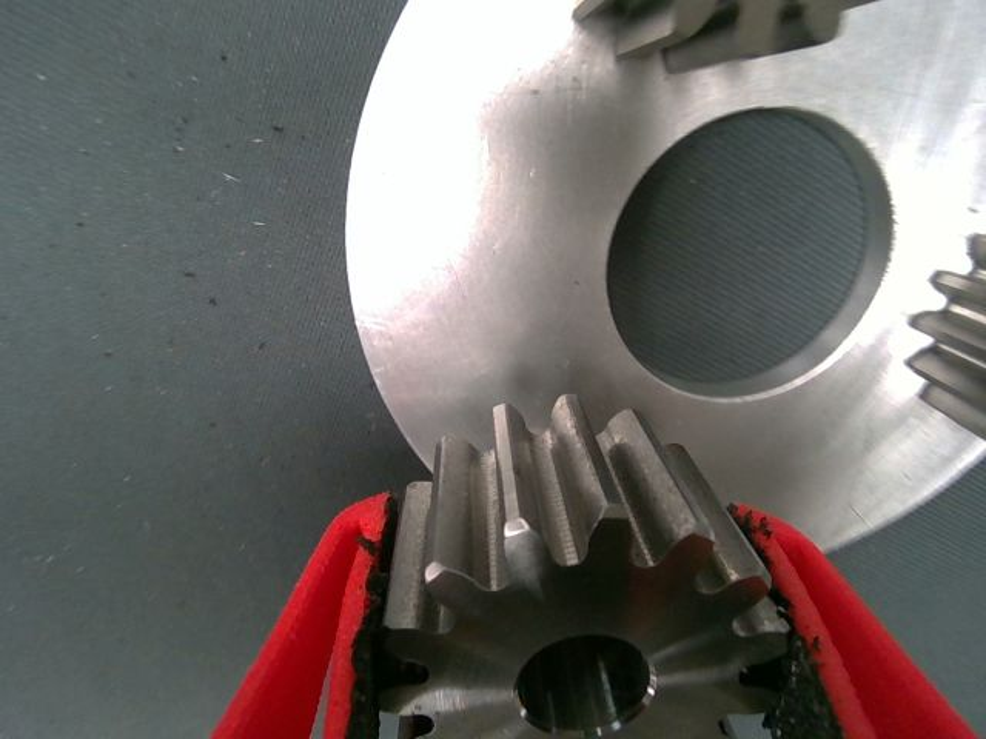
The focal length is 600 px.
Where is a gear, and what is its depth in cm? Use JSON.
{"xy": [576, 593], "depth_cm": 6.9}
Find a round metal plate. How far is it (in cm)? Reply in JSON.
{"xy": [509, 139], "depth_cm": 9.4}
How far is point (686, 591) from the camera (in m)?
0.07
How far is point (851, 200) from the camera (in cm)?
10.9
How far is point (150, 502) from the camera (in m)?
0.12
